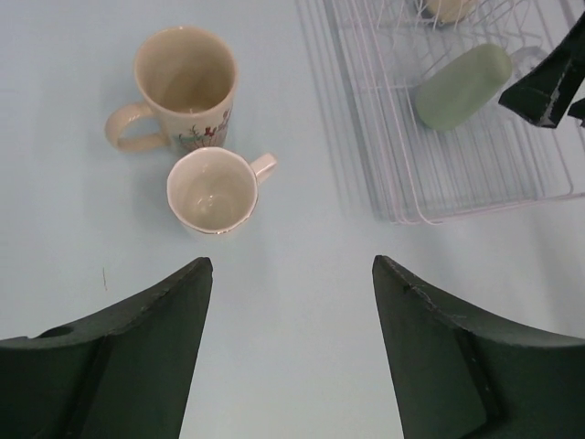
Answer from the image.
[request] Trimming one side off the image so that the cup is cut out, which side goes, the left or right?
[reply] Left
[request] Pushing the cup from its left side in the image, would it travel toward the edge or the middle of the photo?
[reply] The middle
